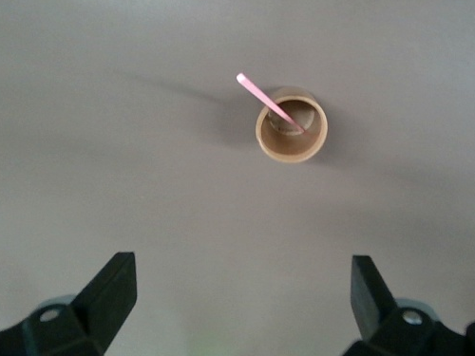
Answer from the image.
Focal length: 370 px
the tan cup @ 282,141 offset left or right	3 centimeters to the right.
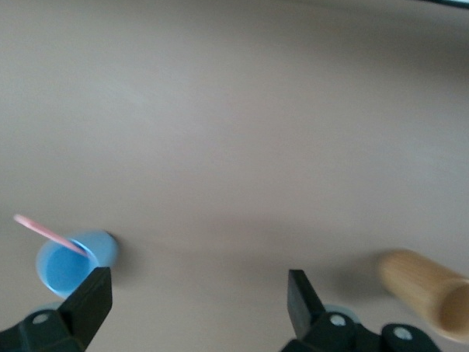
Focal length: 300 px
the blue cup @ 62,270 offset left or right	22 centimeters to the left.
